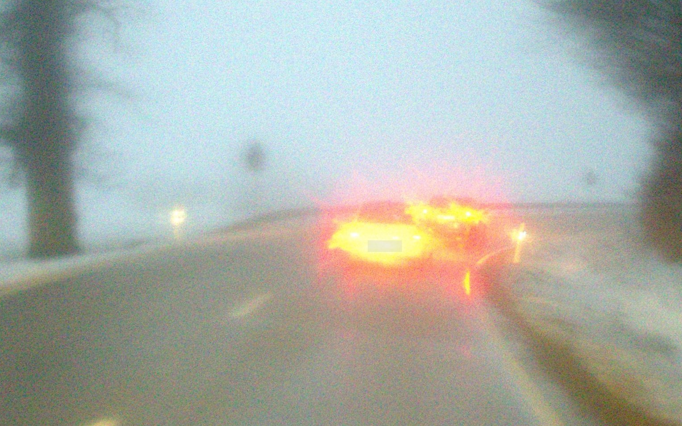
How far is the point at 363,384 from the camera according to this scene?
12369 mm

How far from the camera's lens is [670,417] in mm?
10416

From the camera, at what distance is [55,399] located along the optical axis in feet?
36.5

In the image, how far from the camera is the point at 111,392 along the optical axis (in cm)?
1137

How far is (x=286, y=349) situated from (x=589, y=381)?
10.2 feet

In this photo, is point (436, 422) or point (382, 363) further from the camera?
point (382, 363)

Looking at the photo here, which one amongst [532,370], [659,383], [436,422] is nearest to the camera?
[436,422]

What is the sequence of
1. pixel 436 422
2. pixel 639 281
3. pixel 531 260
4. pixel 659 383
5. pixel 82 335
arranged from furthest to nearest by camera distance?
pixel 531 260 → pixel 639 281 → pixel 82 335 → pixel 659 383 → pixel 436 422

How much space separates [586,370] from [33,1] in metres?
26.9

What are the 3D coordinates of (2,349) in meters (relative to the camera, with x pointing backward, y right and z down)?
(-13.98, -3.09, 1.24)

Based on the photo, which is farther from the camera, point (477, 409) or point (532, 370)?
point (532, 370)

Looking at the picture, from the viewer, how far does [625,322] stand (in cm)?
2102

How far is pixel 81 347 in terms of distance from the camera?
47.2 ft

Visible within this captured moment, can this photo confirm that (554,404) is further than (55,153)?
No

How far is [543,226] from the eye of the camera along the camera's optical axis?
3620 centimetres

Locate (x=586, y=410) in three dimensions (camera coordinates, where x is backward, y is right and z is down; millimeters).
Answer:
(-11266, 1813, 1449)

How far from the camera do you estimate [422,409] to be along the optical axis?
10977 mm

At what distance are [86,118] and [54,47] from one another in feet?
6.17

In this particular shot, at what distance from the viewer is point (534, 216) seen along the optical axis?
36.1 metres

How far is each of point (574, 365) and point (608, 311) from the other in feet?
25.8

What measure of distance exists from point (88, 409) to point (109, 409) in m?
0.23

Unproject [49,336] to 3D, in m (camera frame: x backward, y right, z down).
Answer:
(-15.36, -2.93, 1.23)

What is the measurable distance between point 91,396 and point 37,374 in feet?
5.58
